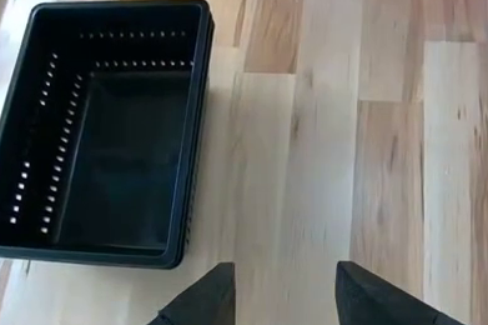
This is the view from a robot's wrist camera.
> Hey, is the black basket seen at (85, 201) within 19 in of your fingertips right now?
Yes
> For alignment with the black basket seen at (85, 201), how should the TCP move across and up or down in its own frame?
Left: 4.9 in; down: 1.2 in
